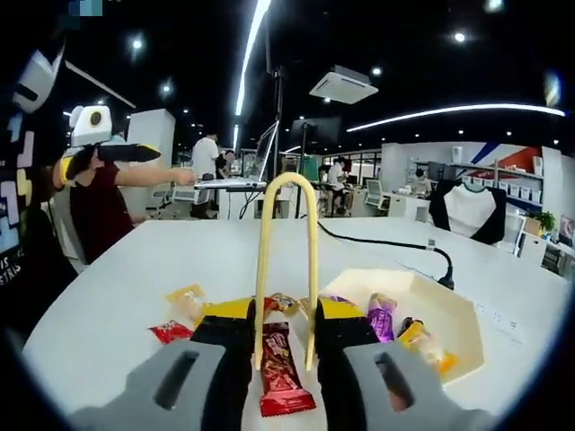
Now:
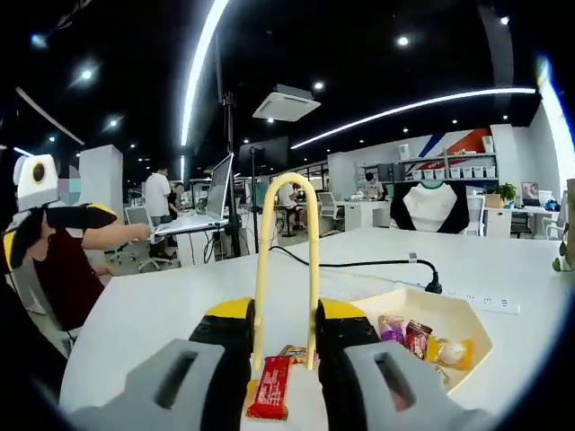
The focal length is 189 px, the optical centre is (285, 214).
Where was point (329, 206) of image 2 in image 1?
[375, 194]
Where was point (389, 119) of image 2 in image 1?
[445, 118]
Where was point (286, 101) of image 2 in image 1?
[343, 83]
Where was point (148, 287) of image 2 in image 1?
[177, 230]
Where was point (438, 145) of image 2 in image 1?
[491, 155]
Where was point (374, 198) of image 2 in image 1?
[420, 195]
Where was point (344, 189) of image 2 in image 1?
[394, 180]
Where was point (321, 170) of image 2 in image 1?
[374, 158]
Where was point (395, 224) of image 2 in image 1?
[432, 221]
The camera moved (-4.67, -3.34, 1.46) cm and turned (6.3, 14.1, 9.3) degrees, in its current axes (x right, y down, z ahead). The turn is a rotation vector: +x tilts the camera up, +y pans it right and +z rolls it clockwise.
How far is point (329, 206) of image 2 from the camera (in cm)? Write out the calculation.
In image 1: (375, 194)
Lens distortion: too large to triangulate
Estimated depth ≈ 373.5 cm
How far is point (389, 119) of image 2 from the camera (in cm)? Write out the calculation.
In image 1: (445, 118)
Lens distortion: too large to triangulate
Estimated depth ≈ 378.1 cm
